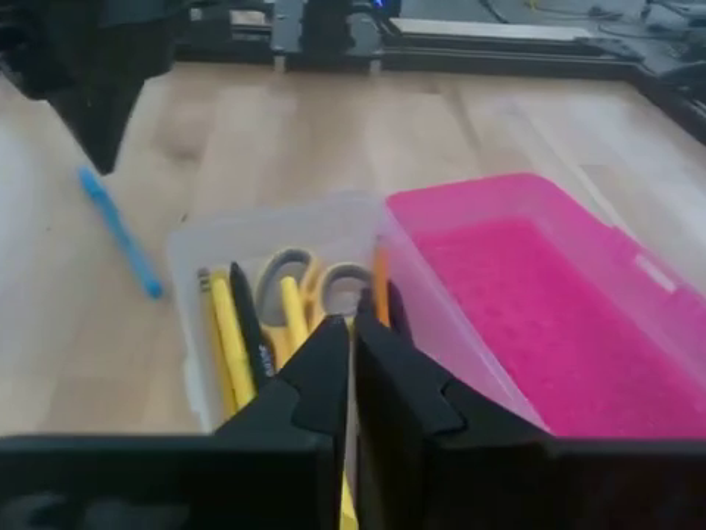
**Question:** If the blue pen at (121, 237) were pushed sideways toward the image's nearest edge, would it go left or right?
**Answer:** Left

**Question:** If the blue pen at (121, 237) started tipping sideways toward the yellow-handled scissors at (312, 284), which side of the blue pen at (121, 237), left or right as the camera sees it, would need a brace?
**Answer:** Right

